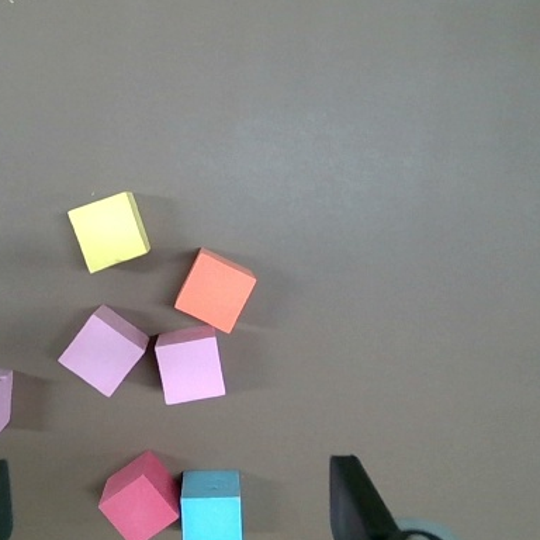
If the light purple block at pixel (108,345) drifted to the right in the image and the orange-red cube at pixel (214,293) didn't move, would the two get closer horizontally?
yes
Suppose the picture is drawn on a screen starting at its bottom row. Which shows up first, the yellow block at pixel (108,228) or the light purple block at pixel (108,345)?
the light purple block
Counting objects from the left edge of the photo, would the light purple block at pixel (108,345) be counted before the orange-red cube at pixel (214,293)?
yes
